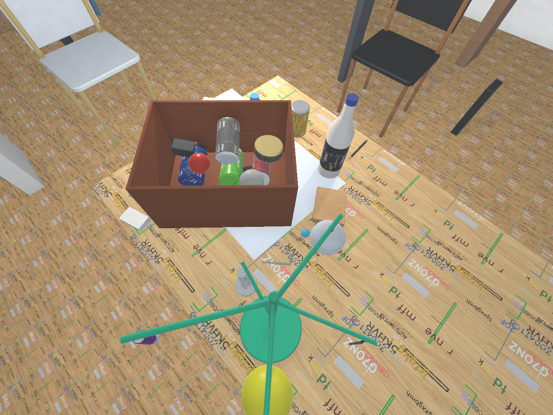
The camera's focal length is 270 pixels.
Q: From where this photo was taken, how far away is the bottle at 338,140? Round it.
A: approximately 0.75 metres
Q: Can you tell how far the box at 183,147 is from the camera? Round it.
A: approximately 0.81 metres
Q: Tell me how far into the scene the can at 268,149 sits, measured from the camera. Round it.
A: approximately 0.77 metres
Q: What's the distance to pixel 245,291 from the camera position? Round it.
A: approximately 0.57 metres
Q: What's the camera's distance to pixel 249,346? Round it.
A: approximately 0.65 metres
